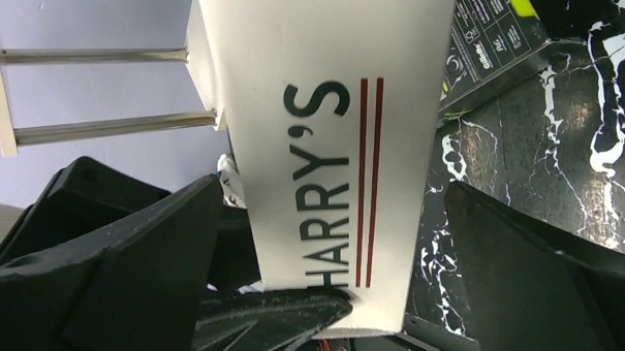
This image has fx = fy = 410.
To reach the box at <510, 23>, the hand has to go right.
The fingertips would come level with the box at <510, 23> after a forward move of 0.145 meters.
